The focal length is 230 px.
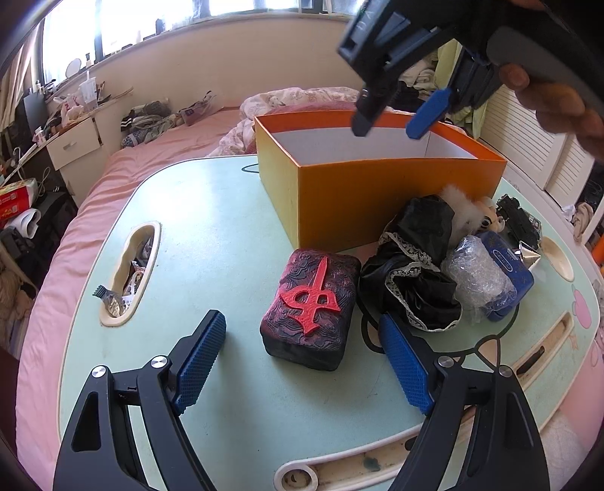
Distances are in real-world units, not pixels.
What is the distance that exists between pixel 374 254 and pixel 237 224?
10.4cm

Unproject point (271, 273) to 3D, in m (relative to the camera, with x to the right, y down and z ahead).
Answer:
(-0.018, 0.012, 0.143)

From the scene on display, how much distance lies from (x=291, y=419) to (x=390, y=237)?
102 mm

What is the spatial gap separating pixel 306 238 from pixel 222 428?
0.113 m

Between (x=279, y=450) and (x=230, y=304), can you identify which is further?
(x=230, y=304)

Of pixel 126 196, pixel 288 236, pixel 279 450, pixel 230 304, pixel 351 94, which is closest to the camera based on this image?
pixel 279 450

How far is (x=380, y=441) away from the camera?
0.249 ft

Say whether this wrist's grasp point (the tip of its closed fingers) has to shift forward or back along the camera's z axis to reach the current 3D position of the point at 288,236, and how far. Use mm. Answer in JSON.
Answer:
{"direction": "forward", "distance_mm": 32}

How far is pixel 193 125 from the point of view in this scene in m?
0.907

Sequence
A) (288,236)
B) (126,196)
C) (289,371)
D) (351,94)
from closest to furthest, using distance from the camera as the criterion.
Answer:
(289,371) < (288,236) < (126,196) < (351,94)

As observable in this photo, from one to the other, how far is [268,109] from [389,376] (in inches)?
26.44

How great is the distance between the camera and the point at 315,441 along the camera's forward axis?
7.8cm

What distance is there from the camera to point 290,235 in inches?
6.12

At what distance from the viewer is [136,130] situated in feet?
2.657

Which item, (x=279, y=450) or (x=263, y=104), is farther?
(x=263, y=104)

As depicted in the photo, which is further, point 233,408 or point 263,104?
point 263,104

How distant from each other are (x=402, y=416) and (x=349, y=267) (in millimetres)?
80

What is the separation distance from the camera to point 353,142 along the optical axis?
0.229 metres

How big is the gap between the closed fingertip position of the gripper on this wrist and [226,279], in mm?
51

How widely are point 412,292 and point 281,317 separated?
66mm

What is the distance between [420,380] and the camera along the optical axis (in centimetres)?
6.4

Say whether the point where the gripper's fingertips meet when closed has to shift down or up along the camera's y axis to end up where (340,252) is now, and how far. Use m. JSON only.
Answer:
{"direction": "up", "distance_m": 0.036}

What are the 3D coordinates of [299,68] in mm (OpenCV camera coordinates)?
(-9, -964, 930)

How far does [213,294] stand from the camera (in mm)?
132

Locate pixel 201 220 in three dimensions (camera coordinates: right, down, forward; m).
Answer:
(-0.082, -0.028, 0.179)

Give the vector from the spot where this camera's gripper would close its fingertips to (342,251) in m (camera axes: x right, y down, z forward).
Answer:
(0.028, -0.037, 0.024)

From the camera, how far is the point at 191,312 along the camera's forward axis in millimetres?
123
